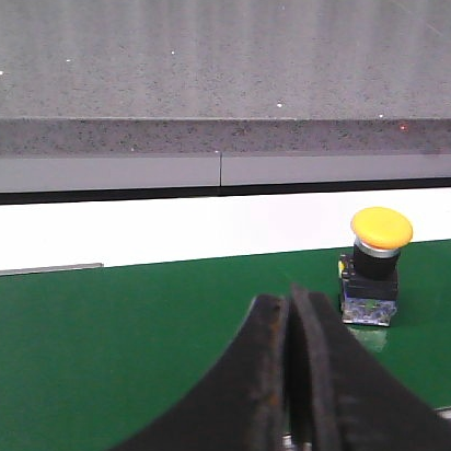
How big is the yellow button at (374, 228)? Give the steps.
Physical size ≈ 3.6 cm
Edge pixels: (351, 228), (412, 228)
Size in the image = 412 - 351 = 61 px
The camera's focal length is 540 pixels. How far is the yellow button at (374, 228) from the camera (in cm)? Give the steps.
Depth = focal length × physical size / size in the image = 540 × 3.6 / 61 = 31.9 cm
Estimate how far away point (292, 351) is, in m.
0.112
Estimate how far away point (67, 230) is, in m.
0.523
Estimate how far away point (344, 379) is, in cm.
8.1
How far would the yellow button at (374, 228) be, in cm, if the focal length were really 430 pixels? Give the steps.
Depth = focal length × physical size / size in the image = 430 × 3.6 / 61 = 25.4 cm
